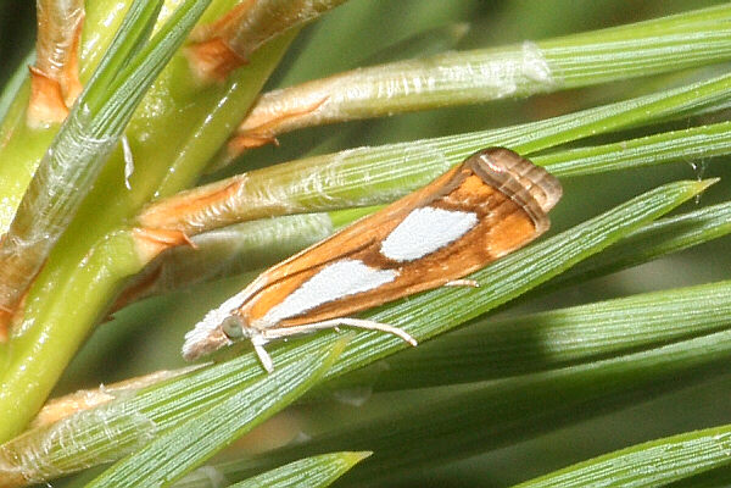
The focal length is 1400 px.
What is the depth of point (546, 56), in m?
0.04
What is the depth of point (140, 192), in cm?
3.7
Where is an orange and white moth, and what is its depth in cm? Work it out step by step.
Position in the image: (391, 254)
Opposite edges: (183, 353), (556, 181)
Size in pixels = sqrt((556 - 183)^2 + (353 - 181)^2) = 411 px
True size: about 1.2 cm
Distance = focal length * true size / size in pixels = 1400 * 1.2 / 411 = 4.1 cm
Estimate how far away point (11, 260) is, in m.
0.04
